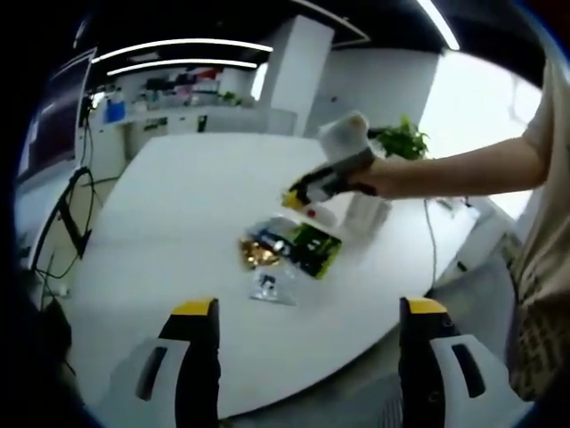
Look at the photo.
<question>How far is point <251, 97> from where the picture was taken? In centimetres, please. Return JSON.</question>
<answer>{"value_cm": 358.3}</answer>
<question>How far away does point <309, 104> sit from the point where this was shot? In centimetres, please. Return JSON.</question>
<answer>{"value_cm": 260.6}</answer>
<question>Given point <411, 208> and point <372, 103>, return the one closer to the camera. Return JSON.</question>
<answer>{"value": "point <411, 208>"}</answer>
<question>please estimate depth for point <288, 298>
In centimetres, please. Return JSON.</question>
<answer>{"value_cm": 25.0}</answer>
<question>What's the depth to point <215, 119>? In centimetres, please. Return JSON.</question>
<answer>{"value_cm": 105.3}</answer>
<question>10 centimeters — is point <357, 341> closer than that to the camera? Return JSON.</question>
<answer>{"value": false}</answer>
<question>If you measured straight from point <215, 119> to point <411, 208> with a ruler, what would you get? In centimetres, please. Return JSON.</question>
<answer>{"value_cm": 126.1}</answer>
